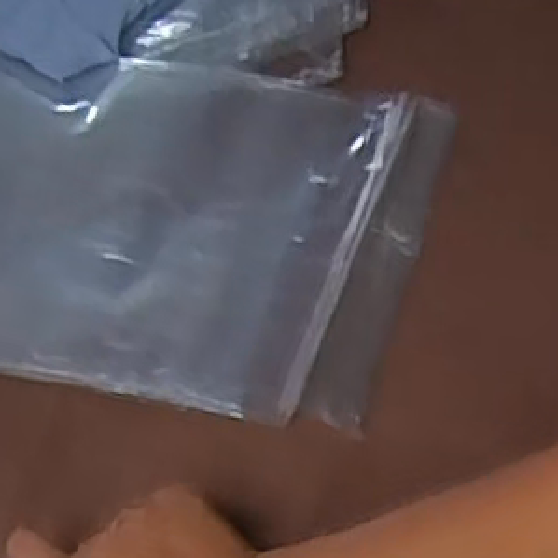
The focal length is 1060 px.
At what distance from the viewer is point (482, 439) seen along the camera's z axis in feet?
1.715

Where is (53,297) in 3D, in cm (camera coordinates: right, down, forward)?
(-12.7, 1.1, 60.5)

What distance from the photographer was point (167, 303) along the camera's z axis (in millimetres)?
596

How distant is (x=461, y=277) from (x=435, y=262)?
0.018 metres

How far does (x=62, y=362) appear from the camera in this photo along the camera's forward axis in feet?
1.893

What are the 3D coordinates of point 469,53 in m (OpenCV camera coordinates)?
(0.125, -0.147, 0.701)

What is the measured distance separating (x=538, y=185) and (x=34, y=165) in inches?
12.04

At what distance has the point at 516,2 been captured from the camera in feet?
2.402

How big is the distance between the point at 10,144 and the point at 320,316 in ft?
0.766

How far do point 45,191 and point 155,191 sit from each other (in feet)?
0.223

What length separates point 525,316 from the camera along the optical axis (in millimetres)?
569

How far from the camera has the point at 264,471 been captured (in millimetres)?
536

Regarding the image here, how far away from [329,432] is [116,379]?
0.122 m

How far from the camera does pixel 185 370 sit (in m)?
0.569

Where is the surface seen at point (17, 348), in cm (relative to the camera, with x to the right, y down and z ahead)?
(-14.3, 3.8, 58.4)

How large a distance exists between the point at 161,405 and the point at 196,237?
4.31 inches

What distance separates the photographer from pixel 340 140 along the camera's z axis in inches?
25.95

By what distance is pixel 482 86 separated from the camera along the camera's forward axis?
0.675 meters
